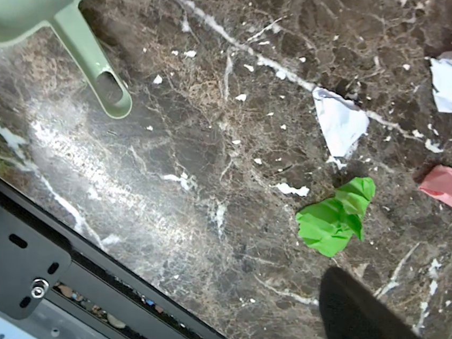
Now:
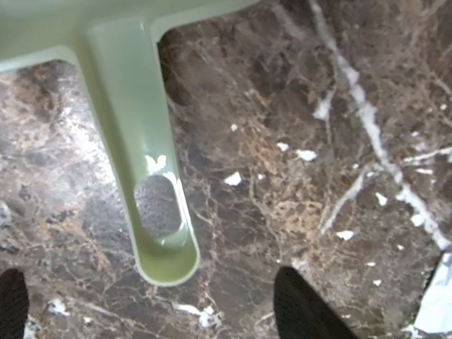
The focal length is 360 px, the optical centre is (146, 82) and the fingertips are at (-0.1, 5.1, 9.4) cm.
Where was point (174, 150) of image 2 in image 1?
[117, 69]
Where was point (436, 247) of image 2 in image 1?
[306, 90]
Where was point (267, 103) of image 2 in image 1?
[155, 31]
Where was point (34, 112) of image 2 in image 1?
[46, 71]
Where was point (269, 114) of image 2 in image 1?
[159, 37]
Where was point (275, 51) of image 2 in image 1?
[146, 5]
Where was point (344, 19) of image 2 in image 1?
out of view
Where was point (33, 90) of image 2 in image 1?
[43, 60]
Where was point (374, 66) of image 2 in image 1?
out of view
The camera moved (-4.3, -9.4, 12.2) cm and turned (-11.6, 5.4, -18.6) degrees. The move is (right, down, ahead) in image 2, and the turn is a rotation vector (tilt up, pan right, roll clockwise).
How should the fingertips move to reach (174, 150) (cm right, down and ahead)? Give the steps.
Match in image 1: (117, 69)
Lens distortion: small
Without the rotation = (117, 69) rotated by (11.6, -5.4, 18.6) degrees = (100, -20)
Shift in y = -20 − 150 = -170 px
Pixels from centre = -20 − 82 = -102 px
Depth = (focal length × move down − pixels from centre × move ahead) / shift = (360 × (-9.4) − (-102) × 12.2) / (-170) = (-3384 − (-1244.4)) / (-170) = -2139.6 / (-170) = 12.6 cm
Right of the camera ≈ 1.0 cm
Down from the camera ≈ 2.2 cm
Offset = (right, down, depth) − fingertips = (1.0, 2.2, 12.6) − (-0.1, 5.1, 9.4) = (1.1, -2.9, 3.2) cm
Is that point where the fingertips would close? no
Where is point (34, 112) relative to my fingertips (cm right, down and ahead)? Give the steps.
Match in image 1: (46, 71)
Lens distortion: small
Without the rotation = (46, 71) rotated by (11.6, -5.4, 18.6) degrees = (26, -43)
Shift in y = -43 − 112 = -155 px
Pixels from centre = -43 − 82 = -125 px
Depth = (focal length × move down − pixels from centre × move ahead) / shift = (360 × (-9.4) − (-125) × 12.2) / (-155) = (-3384 − (-1525)) / (-155) = -1859 / (-155) = 12.0 cm
Right of the camera = (x − centre x) × depth / focal length = (34 − 146) × 12.0 / 360 = -3.7 cm
Down from the camera = (y − centre y) × depth / focal length = (112 − 82) × 12.0 / 360 = 1.0 cm
Offset = (right, down, depth) − fingertips = (-3.7, 1.0, 12.0) − (-0.1, 5.1, 9.4) = (-3.6, -4.1, 2.6) cm
Is that point where the fingertips would close? no
